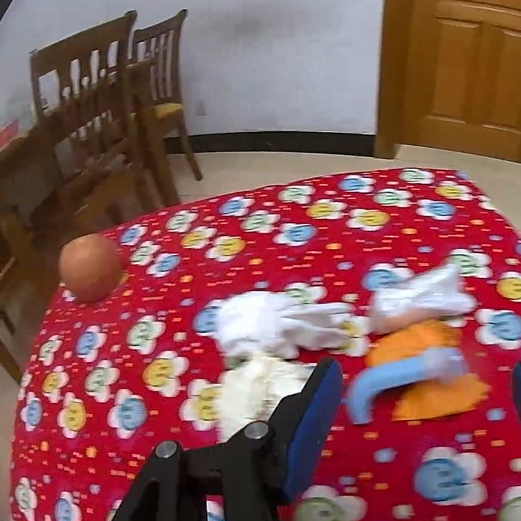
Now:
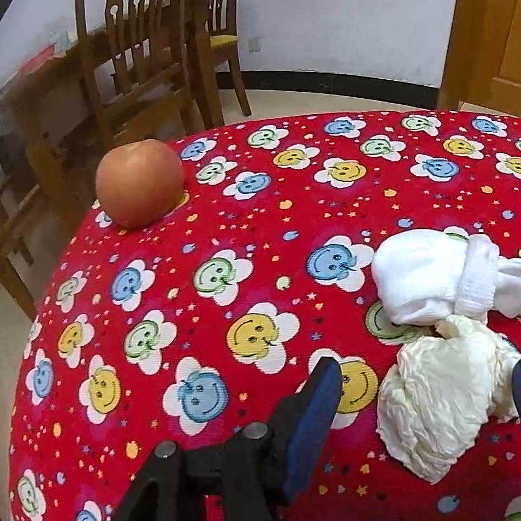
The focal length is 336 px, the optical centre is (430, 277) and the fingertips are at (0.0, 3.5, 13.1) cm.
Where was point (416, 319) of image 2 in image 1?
[238, 354]
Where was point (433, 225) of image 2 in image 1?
[282, 283]
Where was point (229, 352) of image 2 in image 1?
[146, 384]
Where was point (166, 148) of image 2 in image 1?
[106, 239]
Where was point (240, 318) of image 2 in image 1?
[153, 362]
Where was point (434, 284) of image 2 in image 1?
[242, 331]
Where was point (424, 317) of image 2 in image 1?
[242, 353]
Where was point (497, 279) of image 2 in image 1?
[282, 323]
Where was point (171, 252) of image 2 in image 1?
[114, 319]
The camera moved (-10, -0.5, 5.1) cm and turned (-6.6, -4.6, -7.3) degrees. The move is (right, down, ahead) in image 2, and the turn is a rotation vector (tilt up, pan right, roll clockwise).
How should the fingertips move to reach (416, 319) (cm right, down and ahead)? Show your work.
Match in image 1: (238, 354)
Lens distortion: too large to triangulate
Depth by eye ≈ 13.6 cm
Right of the camera = (x - centre x) × depth / focal length = (416 - 430) × 13.6 / 336 = -0.6 cm
Down from the camera = (y - centre y) × depth / focal length = (319 - 277) × 13.6 / 336 = 1.7 cm
From the fingertips = (right, down, depth) - fingertips = (-0.6, 1.7, 13.6) - (0.0, 3.5, 13.1) = (-0.6, -1.8, 0.5) cm
Would the fingertips close on that exact spot? maybe
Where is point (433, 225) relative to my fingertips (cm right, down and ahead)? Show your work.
Match in image 1: (282, 283)
Lens distortion: too large to triangulate
Depth by eye ≈ 21.1 cm
Right of the camera = (x - centre x) × depth / focal length = (433 - 430) × 21.1 / 336 = 0.2 cm
Down from the camera = (y - centre y) × depth / focal length = (225 - 277) × 21.1 / 336 = -3.3 cm
From the fingertips = (right, down, depth) - fingertips = (0.2, -3.3, 21.1) - (0.0, 3.5, 13.1) = (0.2, -6.8, 8.0) cm
Would the fingertips close on that exact spot? no
